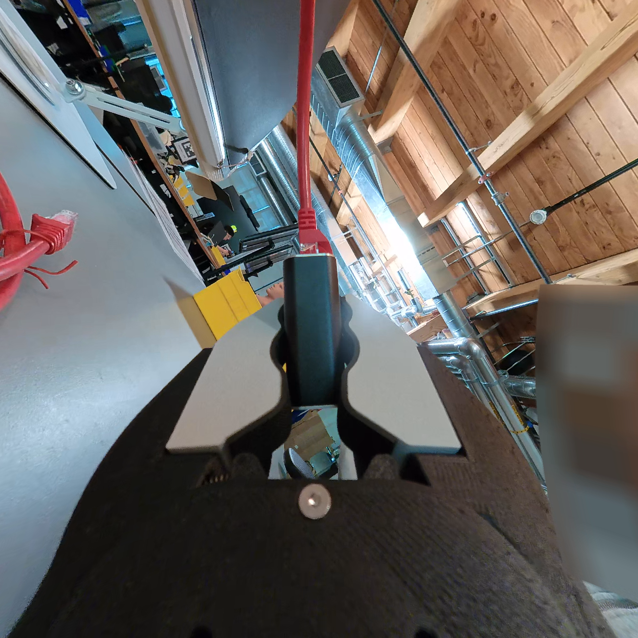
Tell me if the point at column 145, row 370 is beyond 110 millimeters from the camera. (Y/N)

Y

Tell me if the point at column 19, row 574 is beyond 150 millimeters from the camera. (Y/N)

N

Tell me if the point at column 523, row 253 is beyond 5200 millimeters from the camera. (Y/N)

N

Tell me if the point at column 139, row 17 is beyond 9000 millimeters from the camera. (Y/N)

N

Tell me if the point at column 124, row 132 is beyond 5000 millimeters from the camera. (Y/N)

N

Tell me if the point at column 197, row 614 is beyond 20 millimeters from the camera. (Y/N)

Y

